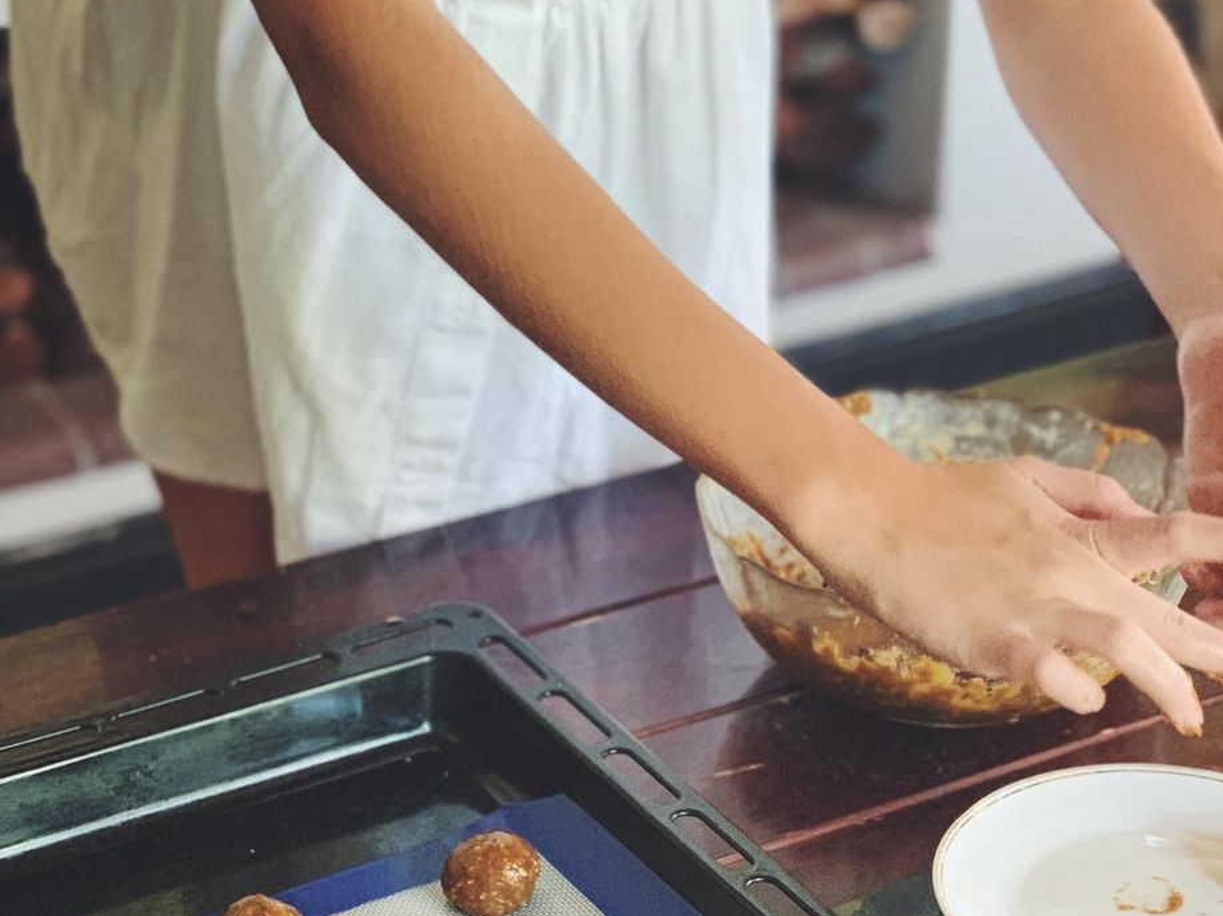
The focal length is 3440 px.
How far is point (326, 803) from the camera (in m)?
1.228
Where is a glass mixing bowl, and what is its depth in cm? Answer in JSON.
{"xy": [868, 640], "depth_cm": 122.1}
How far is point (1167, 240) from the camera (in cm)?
130.4
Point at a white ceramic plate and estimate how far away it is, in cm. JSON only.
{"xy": [1156, 902], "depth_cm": 113.6}
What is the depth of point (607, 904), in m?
1.160
